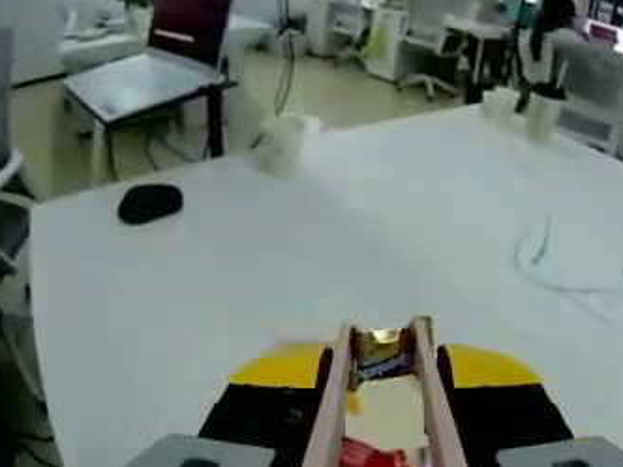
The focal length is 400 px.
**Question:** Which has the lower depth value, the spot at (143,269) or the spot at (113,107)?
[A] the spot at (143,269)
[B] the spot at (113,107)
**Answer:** A

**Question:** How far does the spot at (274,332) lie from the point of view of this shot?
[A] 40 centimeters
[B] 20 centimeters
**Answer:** A

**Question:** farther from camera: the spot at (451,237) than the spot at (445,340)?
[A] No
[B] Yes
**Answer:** B

